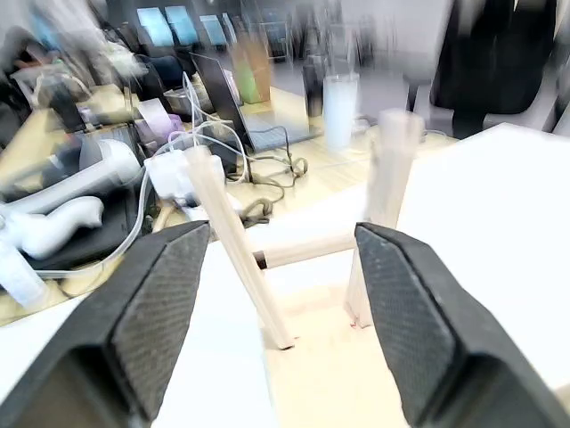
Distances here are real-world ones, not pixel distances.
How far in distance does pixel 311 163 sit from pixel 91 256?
512 millimetres

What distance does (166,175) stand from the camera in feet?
1.707

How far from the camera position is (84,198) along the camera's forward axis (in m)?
0.485

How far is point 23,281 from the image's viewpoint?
373 mm

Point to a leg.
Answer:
(234,240)

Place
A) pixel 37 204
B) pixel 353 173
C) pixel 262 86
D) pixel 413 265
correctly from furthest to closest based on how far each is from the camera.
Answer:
pixel 262 86
pixel 353 173
pixel 37 204
pixel 413 265

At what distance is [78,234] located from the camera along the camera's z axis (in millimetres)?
484

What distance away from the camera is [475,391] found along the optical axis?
0.162ft

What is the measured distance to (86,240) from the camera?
474 millimetres

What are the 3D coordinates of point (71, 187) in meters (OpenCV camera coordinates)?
(-0.387, -0.061, 0.494)

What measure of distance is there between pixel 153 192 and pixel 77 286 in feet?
0.719

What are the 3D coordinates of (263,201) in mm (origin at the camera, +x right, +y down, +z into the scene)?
(-43, -41, 559)

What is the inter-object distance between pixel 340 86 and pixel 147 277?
70.5 centimetres

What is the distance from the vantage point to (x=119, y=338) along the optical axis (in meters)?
0.051

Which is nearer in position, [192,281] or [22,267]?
[192,281]

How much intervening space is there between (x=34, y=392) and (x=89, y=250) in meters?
0.506

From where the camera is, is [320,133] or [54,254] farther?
[320,133]

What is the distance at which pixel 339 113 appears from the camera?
0.691 m
